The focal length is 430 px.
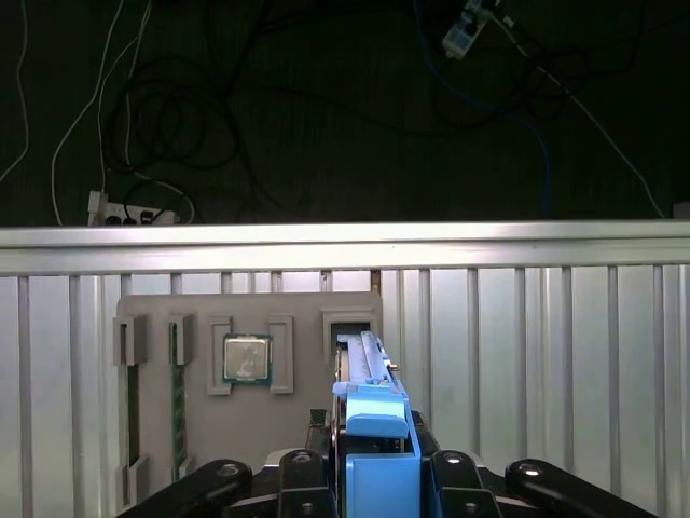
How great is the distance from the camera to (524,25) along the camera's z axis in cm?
119.6

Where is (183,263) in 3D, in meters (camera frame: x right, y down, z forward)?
(-0.129, -0.001, 0.340)

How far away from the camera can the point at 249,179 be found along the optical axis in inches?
46.23

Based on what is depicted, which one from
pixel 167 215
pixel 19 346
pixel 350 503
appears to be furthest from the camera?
pixel 167 215

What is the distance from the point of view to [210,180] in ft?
3.844

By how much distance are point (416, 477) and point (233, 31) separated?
1.308 m

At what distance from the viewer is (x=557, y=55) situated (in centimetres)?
120.5

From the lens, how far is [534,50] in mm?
1201

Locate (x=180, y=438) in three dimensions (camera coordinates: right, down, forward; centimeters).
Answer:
(-12.5, 13.2, 32.2)

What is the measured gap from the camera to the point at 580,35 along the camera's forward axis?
3.956 ft

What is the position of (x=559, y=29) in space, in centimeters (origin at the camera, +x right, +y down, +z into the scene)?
(61.0, -66.9, 120.2)

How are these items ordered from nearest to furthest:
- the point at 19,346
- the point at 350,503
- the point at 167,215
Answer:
the point at 350,503 < the point at 19,346 < the point at 167,215

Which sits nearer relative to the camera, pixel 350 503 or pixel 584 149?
pixel 350 503

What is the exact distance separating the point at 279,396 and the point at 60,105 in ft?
4.067

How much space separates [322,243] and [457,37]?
42.94 inches

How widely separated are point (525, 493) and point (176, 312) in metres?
0.286

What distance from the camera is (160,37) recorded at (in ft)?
3.840

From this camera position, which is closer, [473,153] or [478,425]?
[478,425]

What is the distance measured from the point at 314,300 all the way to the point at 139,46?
118.1cm

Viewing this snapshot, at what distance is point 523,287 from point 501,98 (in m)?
1.026

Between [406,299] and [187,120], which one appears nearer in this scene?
[406,299]

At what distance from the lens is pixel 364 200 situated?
3.894ft

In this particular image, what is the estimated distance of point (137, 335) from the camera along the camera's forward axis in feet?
1.027
